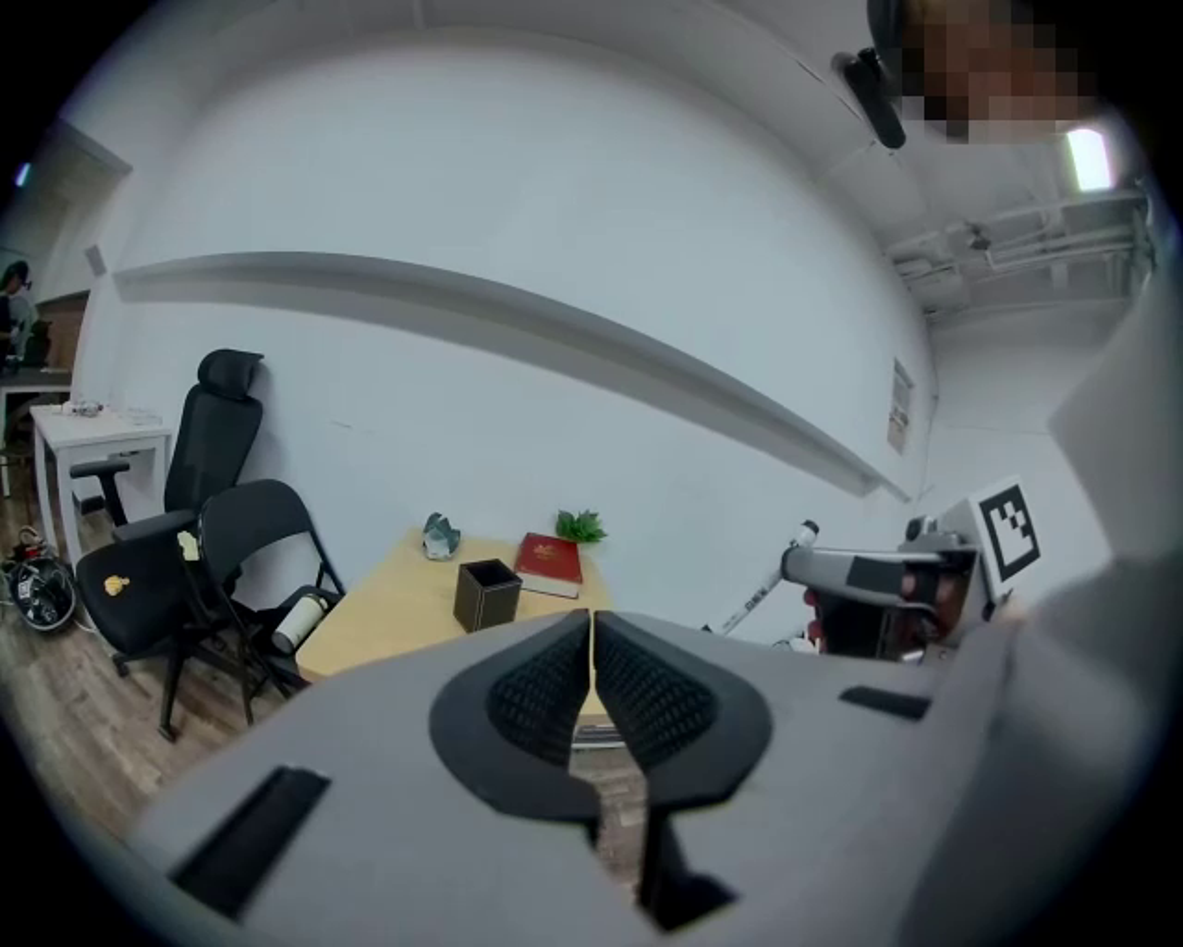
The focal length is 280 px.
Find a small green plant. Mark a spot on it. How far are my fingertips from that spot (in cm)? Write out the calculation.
Where the fingertips would meet: pixel (612, 602), depth ≈ 11.0 cm
Small green plant: pixel (581, 524), depth ≈ 95.0 cm
Ahead = object depth - fingertip depth = 95.0 - 11.0 = 84.0 cm
Right of the fingertips ≈ -4.9 cm
Down from the fingertips ≈ 12.1 cm
Straight-line distance = sqrt(ahead^2 + right^2 + down^2) = sqrt(84.0^2 + (-4.9)^2 + 12.1^2) = 85.0 cm
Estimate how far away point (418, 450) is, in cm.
80.7
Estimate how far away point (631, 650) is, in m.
0.082
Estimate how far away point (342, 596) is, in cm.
78.9
